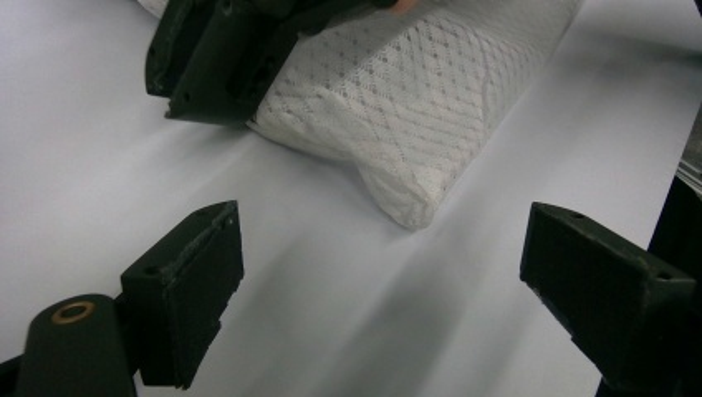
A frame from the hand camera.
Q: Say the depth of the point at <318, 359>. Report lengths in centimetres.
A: 11.1 cm.
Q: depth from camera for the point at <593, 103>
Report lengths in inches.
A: 7.3 in.
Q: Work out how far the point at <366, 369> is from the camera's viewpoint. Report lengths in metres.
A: 0.112 m.
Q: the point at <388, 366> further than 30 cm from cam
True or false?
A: False.
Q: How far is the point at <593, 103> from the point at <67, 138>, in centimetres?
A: 23.8 cm.
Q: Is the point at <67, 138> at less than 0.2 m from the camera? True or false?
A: True.
